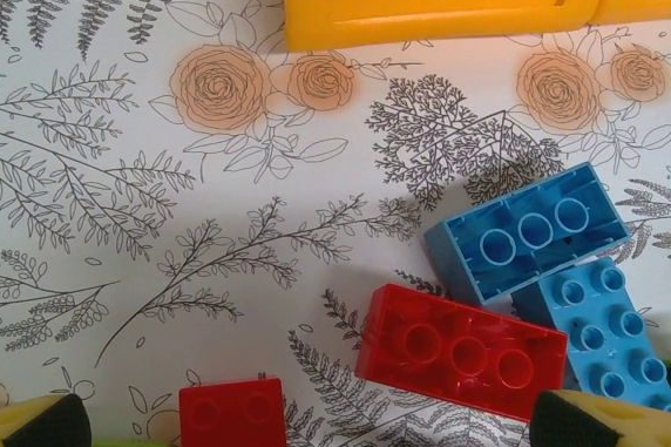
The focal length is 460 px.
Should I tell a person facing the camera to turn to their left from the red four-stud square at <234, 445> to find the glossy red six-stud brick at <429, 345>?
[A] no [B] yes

B

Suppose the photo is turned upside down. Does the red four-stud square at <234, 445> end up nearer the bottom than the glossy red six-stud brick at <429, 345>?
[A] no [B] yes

A

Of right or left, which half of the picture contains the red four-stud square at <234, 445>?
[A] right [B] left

B

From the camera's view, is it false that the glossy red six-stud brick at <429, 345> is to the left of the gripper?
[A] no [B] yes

B

